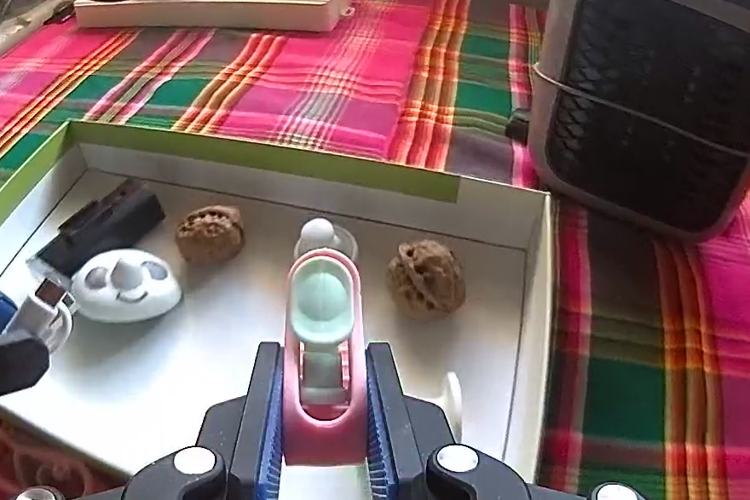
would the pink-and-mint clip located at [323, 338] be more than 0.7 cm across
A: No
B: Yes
B
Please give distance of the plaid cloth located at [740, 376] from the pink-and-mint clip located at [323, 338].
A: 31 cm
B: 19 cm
B
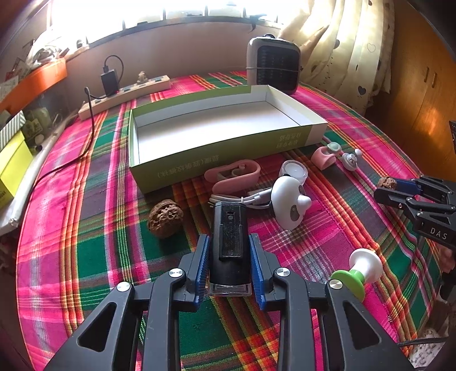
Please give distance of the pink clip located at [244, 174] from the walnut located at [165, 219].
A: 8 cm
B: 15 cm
A
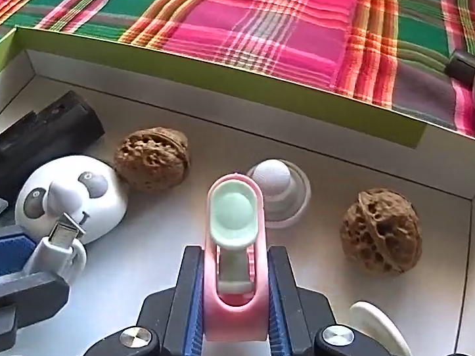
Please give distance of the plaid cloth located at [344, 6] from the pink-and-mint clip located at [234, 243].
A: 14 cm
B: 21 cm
B
